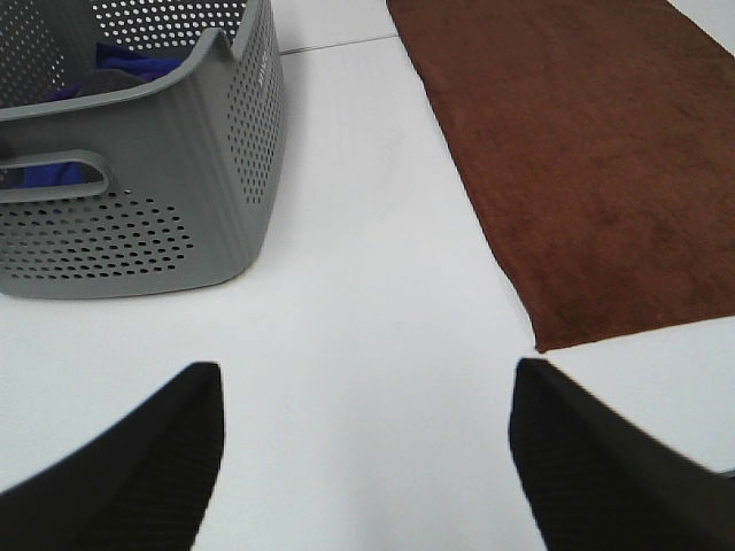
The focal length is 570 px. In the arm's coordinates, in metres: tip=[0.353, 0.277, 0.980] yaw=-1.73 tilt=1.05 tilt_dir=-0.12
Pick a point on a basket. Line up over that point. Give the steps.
Basket: pixel (139, 172)
Where the gripper would land: below the picture
Gap right in the picture ≈ -0.149 m
Gap up in the picture ≈ 0.213 m
Picture right, in the arm's axes = (cos(yaw), sin(yaw)) = (cos(-1.73), sin(-1.73)) = (-0.159, -0.987)
Picture up, in the arm's axes = (-sin(yaw), cos(yaw)) = (0.987, -0.159)
Move = gap right * picture right + gap up * picture up = -0.149 * (-0.159, -0.987) + 0.213 * (0.987, -0.159) = (0.234, 0.113) m
Goal = tip + move = (0.353, 0.277) + (0.234, 0.113) = (0.587, 0.390) m
Length of the move = sqrt(0.234^2 + 0.113^2) = 0.260 m
Lined up before moving (within 0.02 m)? 0.260 >= 0.02, so no
